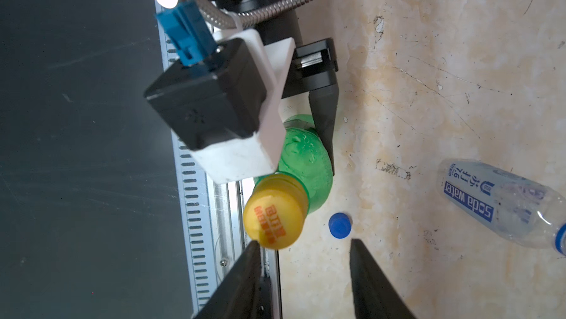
Turned a quarter turn counterclockwise, would the bottle located at 515,205 sit above the yellow cap located at 275,213 in the picture?
yes
If the bottle located at 515,205 had been mistakenly moved to exactly where the blue cap located at 340,225 is, which way would it need to go back in the image, right or left?
right
Would the yellow cap located at 275,213 need a longer hook than the blue cap located at 340,225 to pull it in to the camera?
no
If they were matching objects, which would take up fewer pixels in this wrist-camera shot, the blue cap located at 340,225 or the bottle located at 515,205?
the blue cap
